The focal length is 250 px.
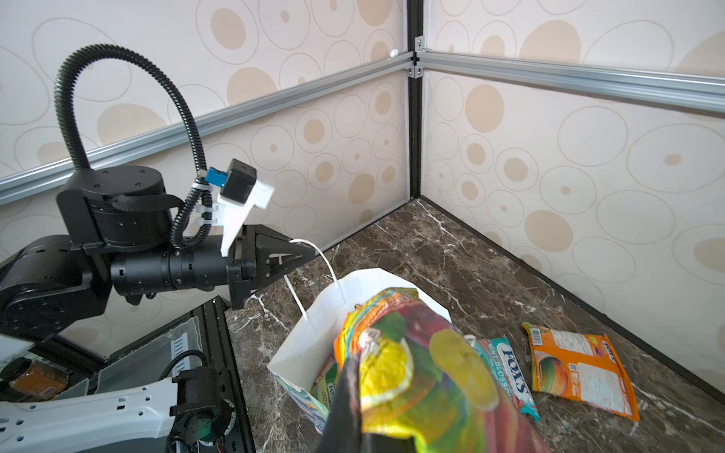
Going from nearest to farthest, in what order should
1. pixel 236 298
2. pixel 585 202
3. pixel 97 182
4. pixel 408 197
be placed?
pixel 97 182, pixel 236 298, pixel 585 202, pixel 408 197

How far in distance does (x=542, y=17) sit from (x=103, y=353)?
1177 mm

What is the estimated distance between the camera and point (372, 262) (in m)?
0.740

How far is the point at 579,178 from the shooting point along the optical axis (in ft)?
1.664

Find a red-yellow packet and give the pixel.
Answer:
(408,377)

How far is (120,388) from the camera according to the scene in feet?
1.902

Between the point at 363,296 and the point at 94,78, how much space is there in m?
0.549

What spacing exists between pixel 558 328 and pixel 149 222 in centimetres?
72.5

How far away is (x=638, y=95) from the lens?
0.366 meters

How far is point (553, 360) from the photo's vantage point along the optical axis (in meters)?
0.477

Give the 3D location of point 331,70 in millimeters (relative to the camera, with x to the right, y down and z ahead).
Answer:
(-74, -344, 607)

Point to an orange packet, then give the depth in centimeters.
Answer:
[580,366], 46.3 centimeters

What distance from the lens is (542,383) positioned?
46.4 centimetres

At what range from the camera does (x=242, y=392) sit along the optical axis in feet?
1.789

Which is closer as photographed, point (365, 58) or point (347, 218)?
point (365, 58)

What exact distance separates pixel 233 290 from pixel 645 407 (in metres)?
0.688

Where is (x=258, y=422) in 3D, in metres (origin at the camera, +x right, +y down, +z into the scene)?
(-0.203, 0.365, 0.497)

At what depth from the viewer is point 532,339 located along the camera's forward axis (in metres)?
0.514

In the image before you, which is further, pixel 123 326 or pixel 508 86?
pixel 123 326
